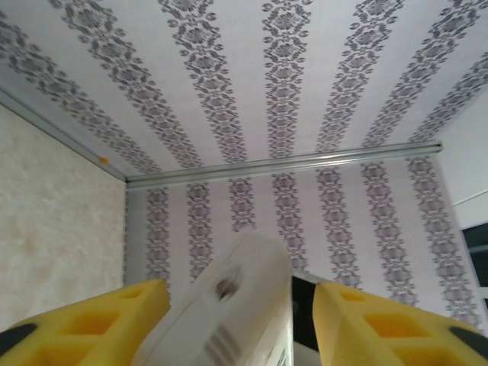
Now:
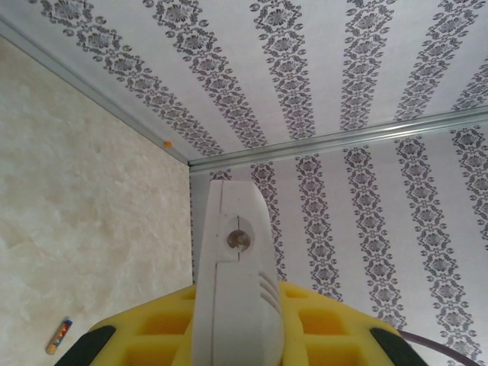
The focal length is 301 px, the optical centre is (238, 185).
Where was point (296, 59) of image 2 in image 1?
[225, 97]
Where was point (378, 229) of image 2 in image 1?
[298, 249]
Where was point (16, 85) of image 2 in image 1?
out of view
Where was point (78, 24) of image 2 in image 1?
[10, 48]
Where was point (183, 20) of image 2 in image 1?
[118, 56]
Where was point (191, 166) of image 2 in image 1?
[128, 182]
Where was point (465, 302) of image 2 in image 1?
hidden
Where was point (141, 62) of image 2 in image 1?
[77, 87]
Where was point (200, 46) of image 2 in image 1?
[134, 79]
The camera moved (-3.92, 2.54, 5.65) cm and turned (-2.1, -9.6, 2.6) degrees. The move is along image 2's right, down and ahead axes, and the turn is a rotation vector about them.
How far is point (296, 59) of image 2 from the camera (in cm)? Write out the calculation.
In image 1: (225, 97)
Lens distortion: small
With the camera's turn undone = (225, 97) rotated by (2.1, 9.6, -2.6) degrees = (271, 84)
Shift in x = 271 - 296 = -25 px
Pixels from centre = 271 - 238 = 33 px
Depth = (focal length * move right - pixels from centre * move ahead) / shift = (301 * (-3.92) - 33 * 5.65) / (-25) = (-1179.92 - 186.45) / (-25) = -1366.37 / (-25) = 54.7 cm
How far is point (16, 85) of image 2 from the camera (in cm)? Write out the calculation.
In image 1: out of view, so can't triangulate
Depth by eye: about 38.8 cm
